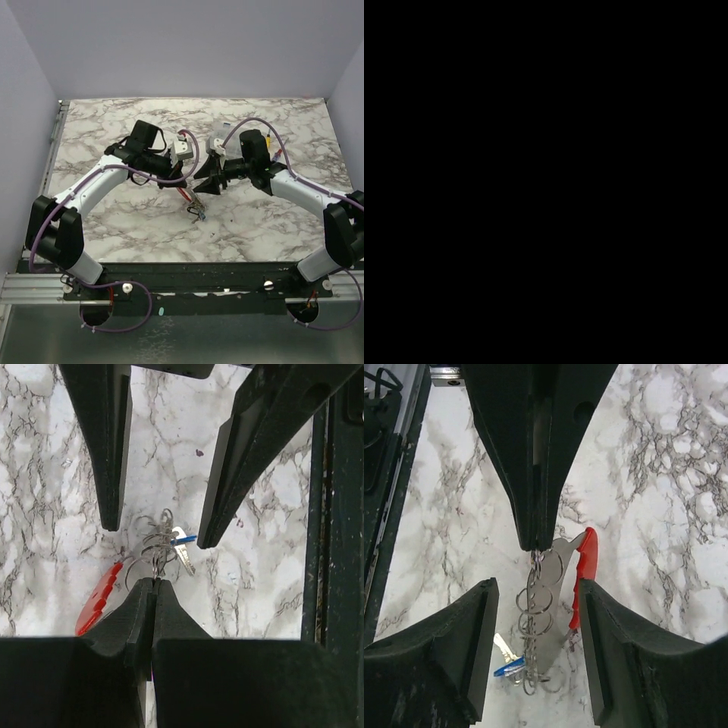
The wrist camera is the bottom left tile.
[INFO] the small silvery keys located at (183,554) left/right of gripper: right
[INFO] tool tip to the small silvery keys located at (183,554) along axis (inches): 4.5
